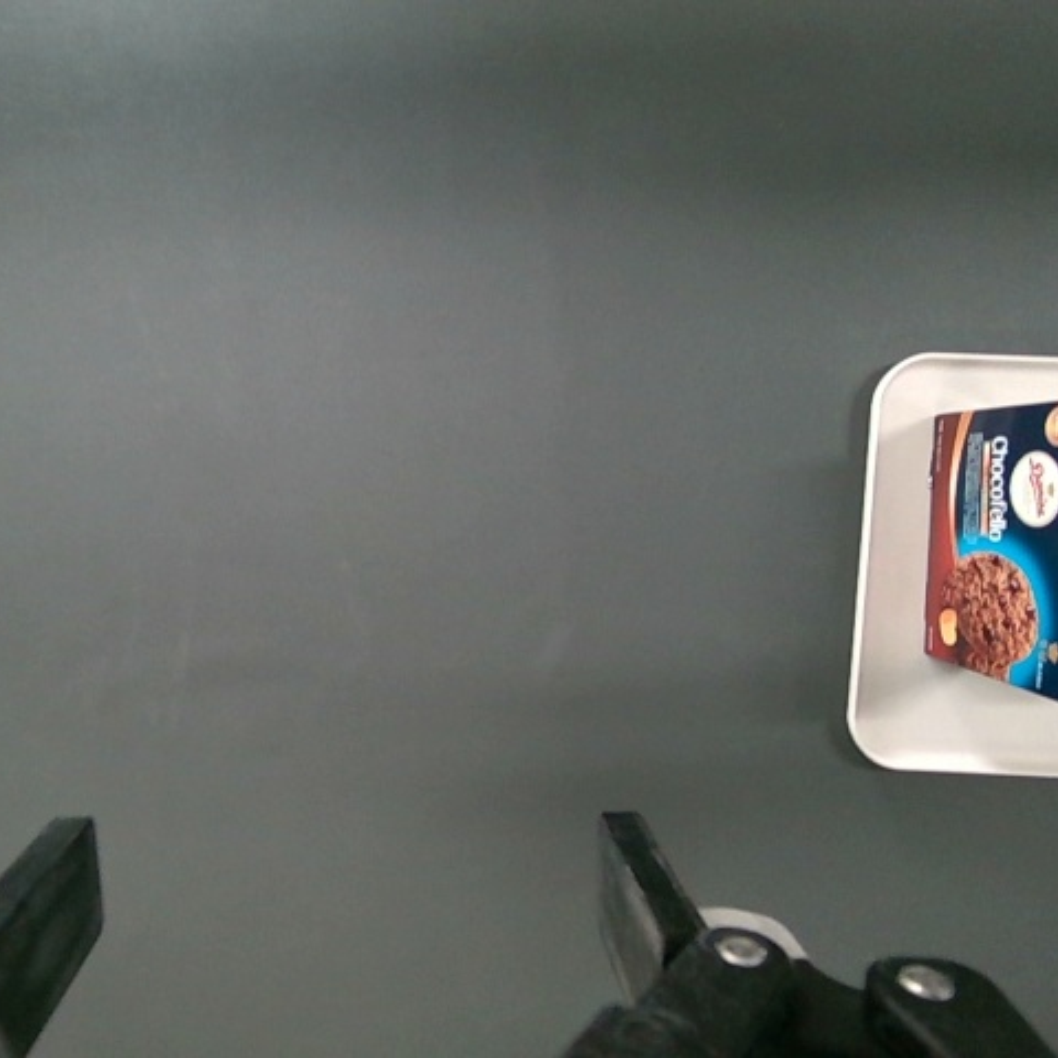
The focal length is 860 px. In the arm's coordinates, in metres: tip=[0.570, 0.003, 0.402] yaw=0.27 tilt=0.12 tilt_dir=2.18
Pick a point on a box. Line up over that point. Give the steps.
Box: pixel (1017, 472)
Spot straight below the gripper: (405, 592)
Offset right in the picture ≈ 0.327 m
Offset up in the picture ≈ 0.067 m
Picture right, in the arm's axes = (cos(yaw), sin(yaw)) = (cos(0.27), sin(0.27)) = (0.964, 0.267)
Picture up, in the arm's axes = (-sin(yaw), cos(yaw)) = (-0.267, 0.964)
Move = offset right * picture right + offset up * picture up = 0.327 * (0.964, 0.267) + 0.067 * (-0.267, 0.964) = (0.297, 0.152) m
Target = tip + move = (0.570, 0.003) + (0.297, 0.152) = (0.867, 0.155) m
Distance to move = sqrt(0.297^2 + 0.152^2) = 0.334 m
Already lined up (within 0.02 m)? 0.334 >= 0.02, so no
